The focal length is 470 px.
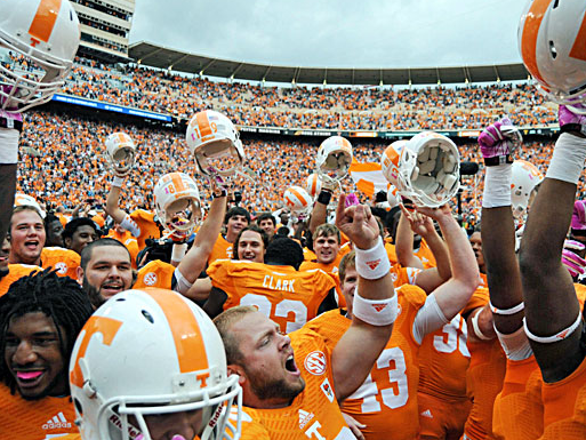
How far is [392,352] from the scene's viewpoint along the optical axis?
2.83 metres

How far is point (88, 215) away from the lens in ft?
30.4

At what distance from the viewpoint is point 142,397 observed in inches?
51.8

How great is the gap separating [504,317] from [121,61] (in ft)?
124

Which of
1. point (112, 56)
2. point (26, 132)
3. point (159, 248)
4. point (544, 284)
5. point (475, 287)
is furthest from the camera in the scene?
point (112, 56)

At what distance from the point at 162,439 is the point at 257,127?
34186 mm

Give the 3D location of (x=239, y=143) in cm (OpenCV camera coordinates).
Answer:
(-42, -60, 374)

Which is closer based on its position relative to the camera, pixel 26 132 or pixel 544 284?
pixel 544 284

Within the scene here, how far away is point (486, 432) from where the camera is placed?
268 cm

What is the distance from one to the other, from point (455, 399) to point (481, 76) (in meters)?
38.2

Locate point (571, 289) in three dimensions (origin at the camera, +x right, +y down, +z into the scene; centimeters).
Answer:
(104, 26, 172)

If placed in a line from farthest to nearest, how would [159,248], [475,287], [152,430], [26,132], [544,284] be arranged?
[26,132] → [159,248] → [475,287] → [544,284] → [152,430]

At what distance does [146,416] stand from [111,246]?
7.07ft

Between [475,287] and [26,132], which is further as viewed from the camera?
[26,132]

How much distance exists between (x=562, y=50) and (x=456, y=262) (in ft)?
5.12

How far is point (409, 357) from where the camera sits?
9.41 feet

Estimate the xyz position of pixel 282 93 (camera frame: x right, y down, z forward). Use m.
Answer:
(-0.82, -10.43, 39.08)

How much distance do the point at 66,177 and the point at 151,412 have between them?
26401 mm

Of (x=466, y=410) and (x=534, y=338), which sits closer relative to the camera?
(x=534, y=338)

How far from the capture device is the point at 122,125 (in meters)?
30.8

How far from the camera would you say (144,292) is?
5.12ft

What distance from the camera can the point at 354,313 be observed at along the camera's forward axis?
2.57 metres

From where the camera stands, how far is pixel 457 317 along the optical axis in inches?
127
